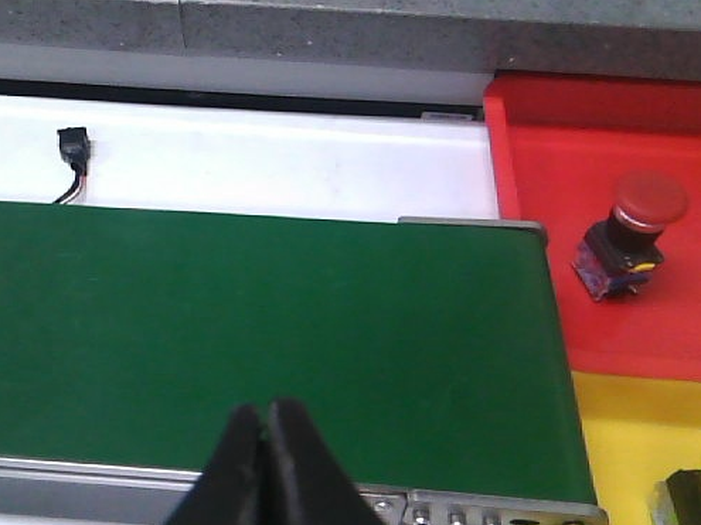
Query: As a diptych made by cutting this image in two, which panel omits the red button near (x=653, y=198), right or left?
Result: left
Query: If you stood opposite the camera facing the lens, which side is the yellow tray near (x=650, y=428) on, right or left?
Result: left
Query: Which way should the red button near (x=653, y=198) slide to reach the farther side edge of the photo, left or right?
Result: left
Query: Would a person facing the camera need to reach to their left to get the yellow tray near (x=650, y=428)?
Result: yes
